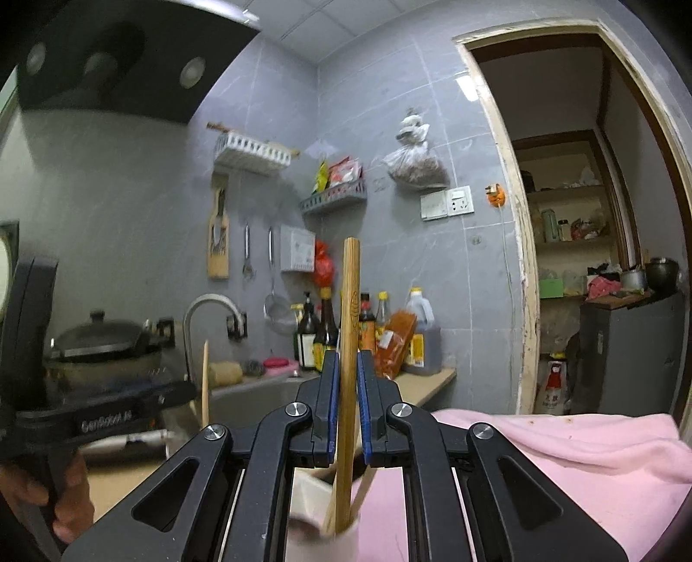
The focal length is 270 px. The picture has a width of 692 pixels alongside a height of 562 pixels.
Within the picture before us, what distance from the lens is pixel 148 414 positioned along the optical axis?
108mm

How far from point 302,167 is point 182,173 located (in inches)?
20.84

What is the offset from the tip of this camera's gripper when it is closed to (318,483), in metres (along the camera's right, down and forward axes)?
(-0.018, 0.091, 0.010)

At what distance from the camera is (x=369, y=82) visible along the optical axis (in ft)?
3.031

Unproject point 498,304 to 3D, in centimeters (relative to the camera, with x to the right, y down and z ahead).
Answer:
(43.4, 4.6, 65.7)

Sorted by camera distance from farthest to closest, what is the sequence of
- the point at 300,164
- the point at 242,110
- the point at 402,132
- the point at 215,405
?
the point at 300,164, the point at 242,110, the point at 402,132, the point at 215,405

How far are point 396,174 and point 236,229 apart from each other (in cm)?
54.1

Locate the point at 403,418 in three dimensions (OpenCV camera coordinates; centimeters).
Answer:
(1.9, 4.0, 7.4)

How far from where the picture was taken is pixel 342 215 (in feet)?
3.372

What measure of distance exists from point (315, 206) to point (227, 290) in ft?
1.488

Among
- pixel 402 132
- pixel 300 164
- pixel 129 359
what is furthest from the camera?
pixel 300 164

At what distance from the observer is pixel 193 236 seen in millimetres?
698

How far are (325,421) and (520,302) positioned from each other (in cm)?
73.1

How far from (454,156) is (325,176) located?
1.628 feet

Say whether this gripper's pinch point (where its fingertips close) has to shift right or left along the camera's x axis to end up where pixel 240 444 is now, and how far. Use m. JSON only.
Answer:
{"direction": "left", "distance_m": 0.031}

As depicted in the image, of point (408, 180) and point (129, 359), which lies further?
point (408, 180)

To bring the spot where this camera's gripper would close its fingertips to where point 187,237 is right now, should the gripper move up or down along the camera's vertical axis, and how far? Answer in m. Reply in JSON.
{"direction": "up", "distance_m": 0.189}

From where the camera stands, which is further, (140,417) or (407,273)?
(407,273)

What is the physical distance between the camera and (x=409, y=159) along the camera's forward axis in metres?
0.727

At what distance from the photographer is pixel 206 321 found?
28.27 inches

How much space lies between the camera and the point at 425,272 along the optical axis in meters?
0.802

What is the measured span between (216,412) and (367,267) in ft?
2.227

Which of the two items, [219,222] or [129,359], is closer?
[129,359]

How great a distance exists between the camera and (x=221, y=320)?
2.480ft

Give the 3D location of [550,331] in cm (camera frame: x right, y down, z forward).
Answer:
(147.5, 30.7, 145.7)

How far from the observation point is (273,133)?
930 mm

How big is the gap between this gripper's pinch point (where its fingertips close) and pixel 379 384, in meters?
0.034
